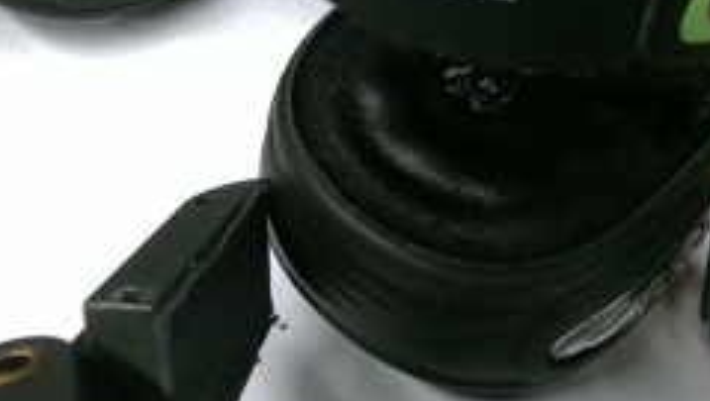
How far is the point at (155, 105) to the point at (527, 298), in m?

0.102 metres.

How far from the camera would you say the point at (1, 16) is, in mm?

163 millimetres.

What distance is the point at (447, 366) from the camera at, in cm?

8.0 centimetres.

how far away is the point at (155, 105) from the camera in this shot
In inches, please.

5.8 inches.

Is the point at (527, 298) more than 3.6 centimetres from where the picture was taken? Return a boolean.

True

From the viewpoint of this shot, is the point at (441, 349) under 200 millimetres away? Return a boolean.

True

